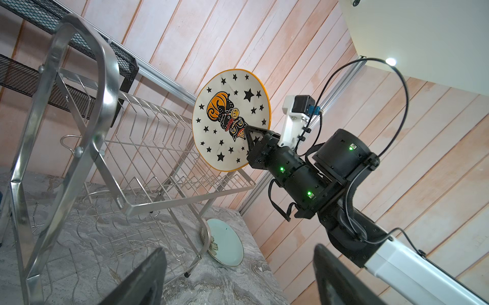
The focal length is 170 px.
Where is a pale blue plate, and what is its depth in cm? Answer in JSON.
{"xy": [226, 250], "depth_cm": 64.7}
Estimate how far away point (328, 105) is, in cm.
82.0
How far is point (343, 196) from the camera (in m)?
0.23
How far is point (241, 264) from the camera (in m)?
0.64
